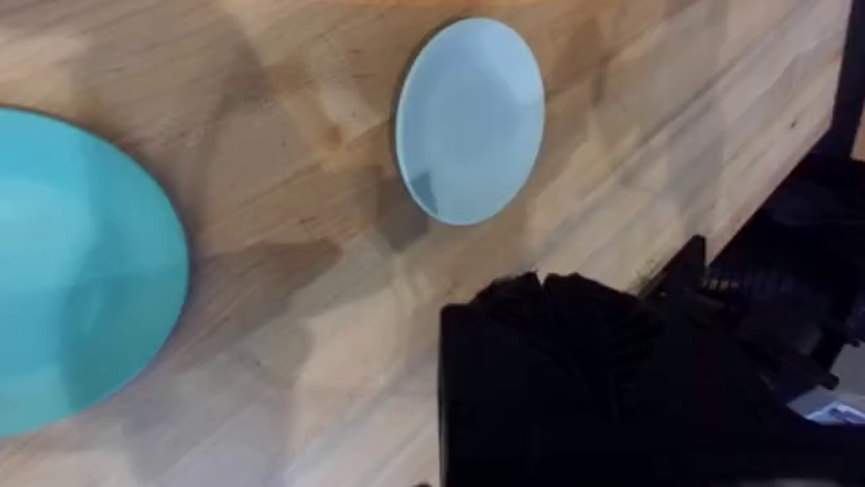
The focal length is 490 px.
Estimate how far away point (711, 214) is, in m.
0.553
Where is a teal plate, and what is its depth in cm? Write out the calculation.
Pixel: (95, 259)
Opposite edges: (94, 135), (94, 403)
Apparent size = 403 - 135 = 268 px
Real size: about 10.4 cm
Depth = focal length * real size / apparent size = 490 * 10.4 / 268 = 19.0 cm
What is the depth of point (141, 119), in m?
0.185
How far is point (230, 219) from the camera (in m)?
0.216
